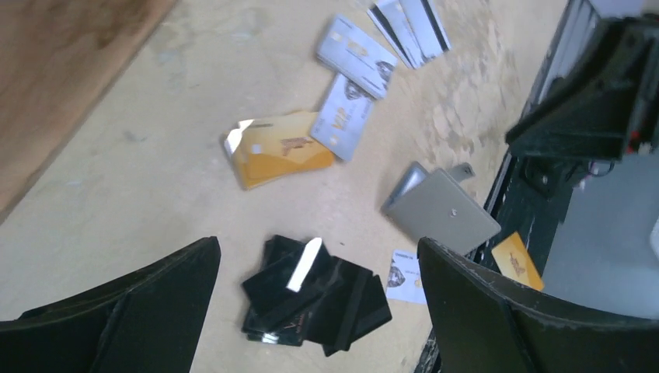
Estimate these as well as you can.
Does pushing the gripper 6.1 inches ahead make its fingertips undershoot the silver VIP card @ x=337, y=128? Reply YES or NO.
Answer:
YES.
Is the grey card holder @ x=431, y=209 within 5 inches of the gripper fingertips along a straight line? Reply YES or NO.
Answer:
NO.
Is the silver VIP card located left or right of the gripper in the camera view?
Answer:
Right.
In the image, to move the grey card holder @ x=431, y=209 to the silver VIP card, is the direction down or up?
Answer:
Up.
